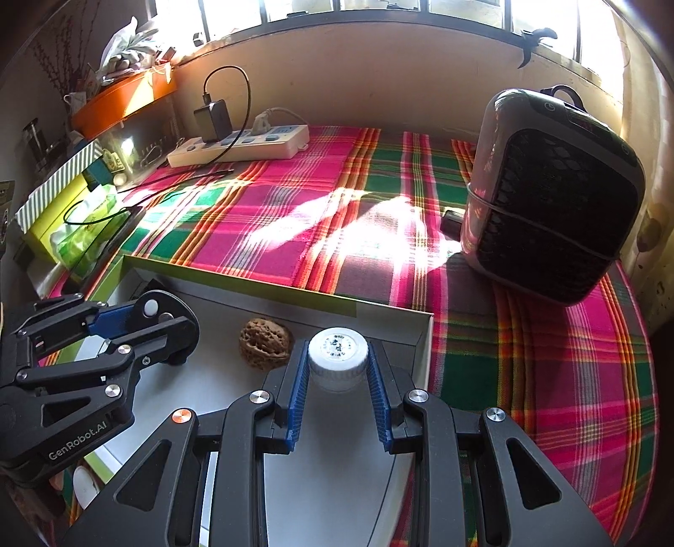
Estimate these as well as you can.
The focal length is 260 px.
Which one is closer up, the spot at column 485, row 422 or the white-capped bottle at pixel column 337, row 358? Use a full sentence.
Of the spot at column 485, row 422 and the white-capped bottle at pixel column 337, row 358, the camera is closer to the spot at column 485, row 422.
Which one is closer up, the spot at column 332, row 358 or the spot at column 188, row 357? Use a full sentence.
Of the spot at column 332, row 358 and the spot at column 188, row 357, the camera is closer to the spot at column 332, row 358.
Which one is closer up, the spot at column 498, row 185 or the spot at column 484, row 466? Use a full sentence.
Of the spot at column 498, row 185 and the spot at column 484, row 466, the camera is closer to the spot at column 484, row 466.
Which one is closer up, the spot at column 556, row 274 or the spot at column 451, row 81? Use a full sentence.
Of the spot at column 556, row 274 and the spot at column 451, row 81, the camera is closer to the spot at column 556, row 274.
